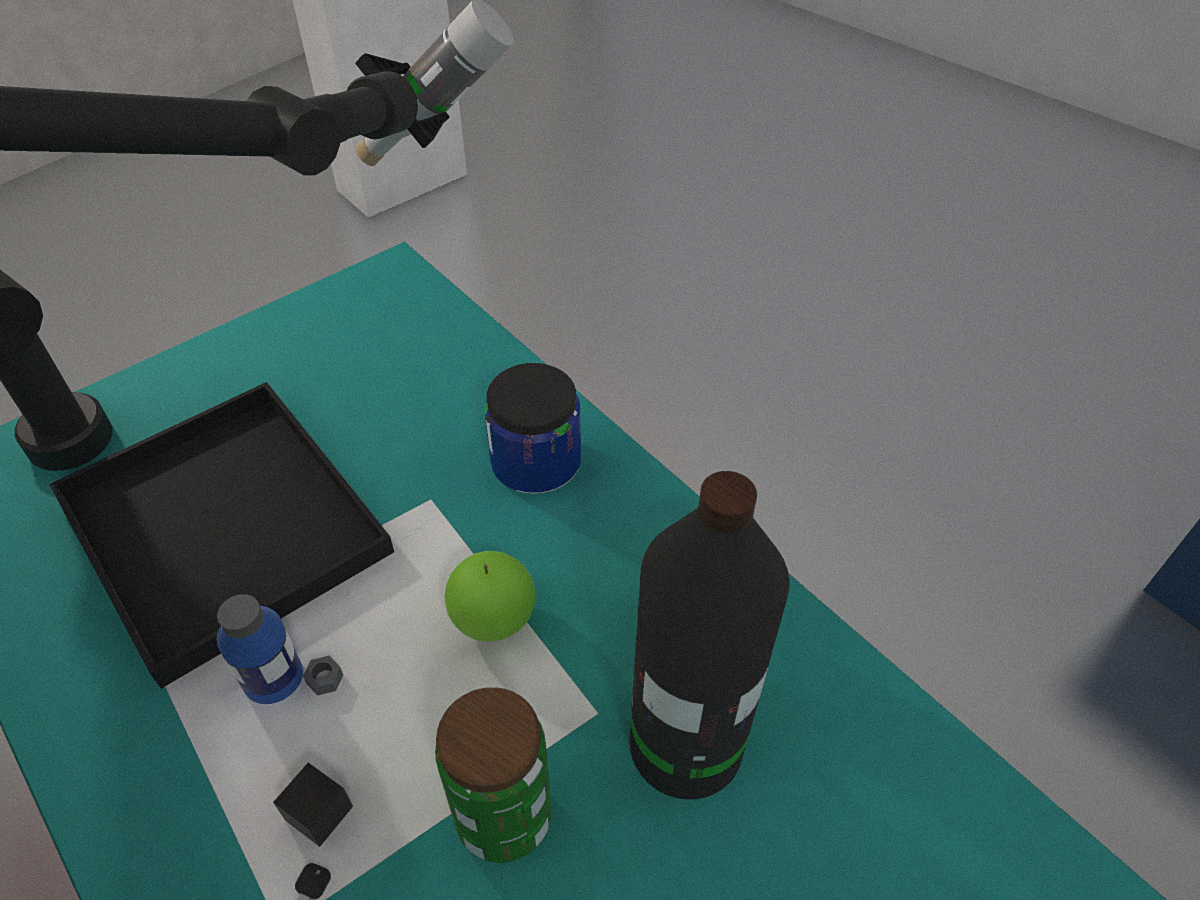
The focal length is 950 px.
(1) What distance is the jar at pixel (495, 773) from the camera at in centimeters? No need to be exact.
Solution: 58
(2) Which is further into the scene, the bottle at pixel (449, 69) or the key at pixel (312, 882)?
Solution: bottle
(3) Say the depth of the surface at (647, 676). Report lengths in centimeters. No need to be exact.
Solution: 61
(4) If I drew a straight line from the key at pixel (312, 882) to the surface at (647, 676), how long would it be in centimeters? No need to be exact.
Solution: 29
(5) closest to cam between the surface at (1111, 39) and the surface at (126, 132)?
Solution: surface at (126, 132)
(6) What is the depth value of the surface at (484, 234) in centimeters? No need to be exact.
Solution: 268
